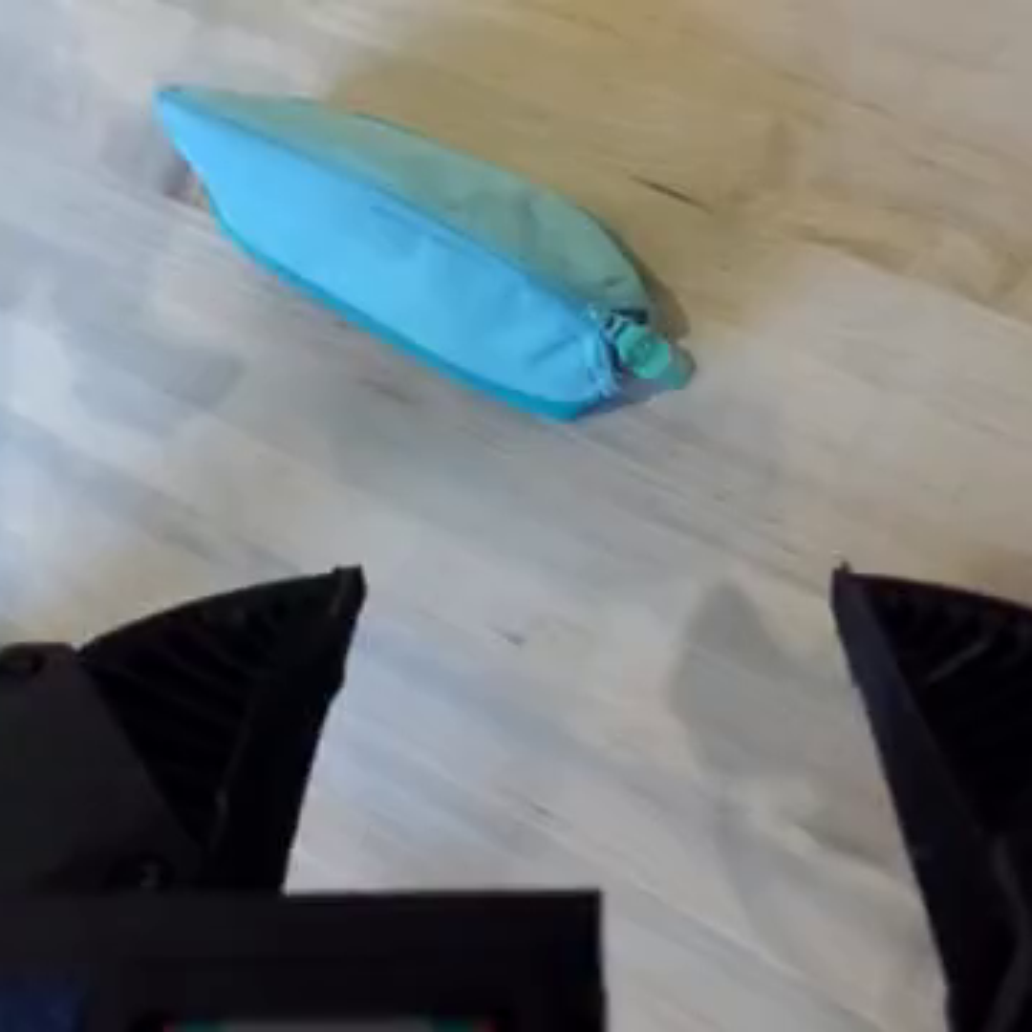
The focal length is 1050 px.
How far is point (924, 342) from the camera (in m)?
0.436
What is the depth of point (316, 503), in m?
0.505
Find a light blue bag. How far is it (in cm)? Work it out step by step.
Location: (445, 253)
Endpoints: (160, 113), (685, 375)
Apparent size = √((685 - 160)² + (375 - 113)²) = 587 px
Actual size ≈ 24.4 cm
Distance from the camera = focal length × actual size / apparent size = 1050 × 24.4 / 587 = 43.6 cm
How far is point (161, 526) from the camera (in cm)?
52.7
